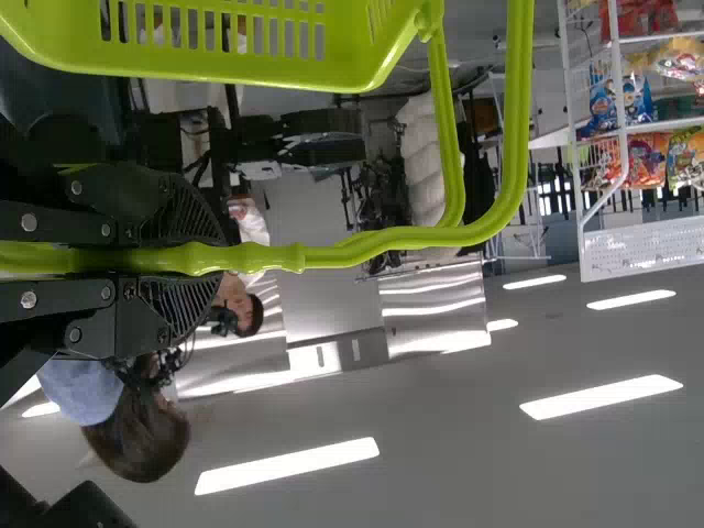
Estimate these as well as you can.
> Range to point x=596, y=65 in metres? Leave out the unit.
1.51
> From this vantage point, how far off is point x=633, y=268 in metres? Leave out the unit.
1.69
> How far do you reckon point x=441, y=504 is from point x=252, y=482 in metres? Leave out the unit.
1.20
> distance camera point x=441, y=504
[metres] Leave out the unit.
2.41
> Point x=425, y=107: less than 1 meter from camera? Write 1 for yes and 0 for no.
0
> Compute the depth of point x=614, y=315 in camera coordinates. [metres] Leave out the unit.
5.35
